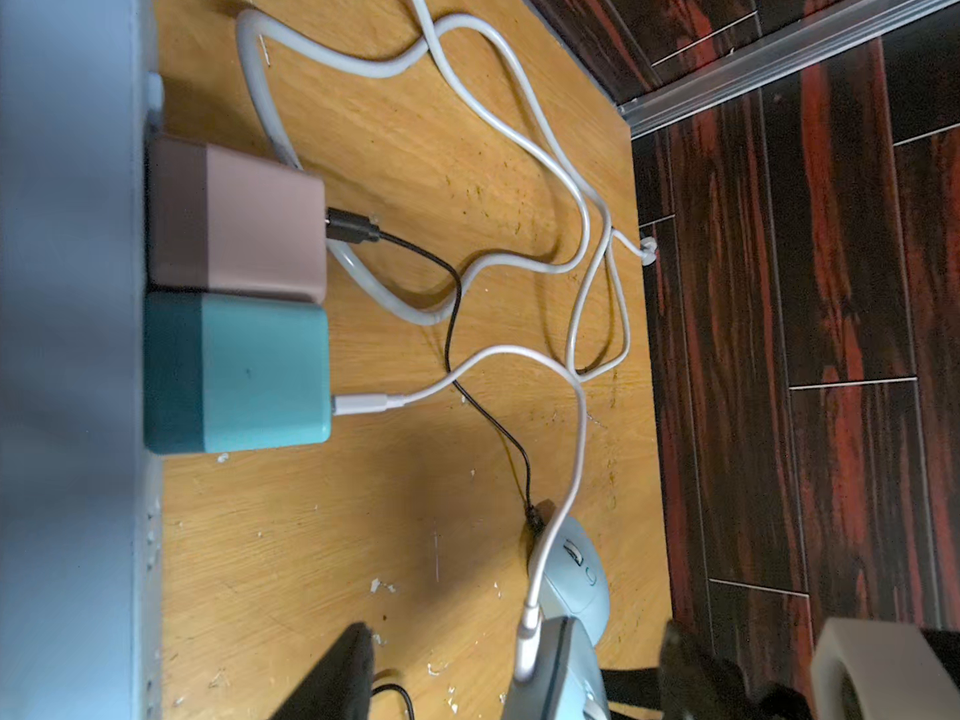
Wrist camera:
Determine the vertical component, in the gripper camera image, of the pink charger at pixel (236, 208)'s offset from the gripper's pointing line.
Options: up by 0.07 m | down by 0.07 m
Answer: up by 0.07 m
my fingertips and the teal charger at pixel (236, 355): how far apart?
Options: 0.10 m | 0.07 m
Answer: 0.10 m
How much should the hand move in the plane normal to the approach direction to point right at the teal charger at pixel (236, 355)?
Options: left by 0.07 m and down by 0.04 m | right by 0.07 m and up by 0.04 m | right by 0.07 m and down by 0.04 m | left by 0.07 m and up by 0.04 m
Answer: left by 0.07 m and up by 0.04 m
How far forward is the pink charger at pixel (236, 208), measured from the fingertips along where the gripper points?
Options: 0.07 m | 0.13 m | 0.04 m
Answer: 0.07 m
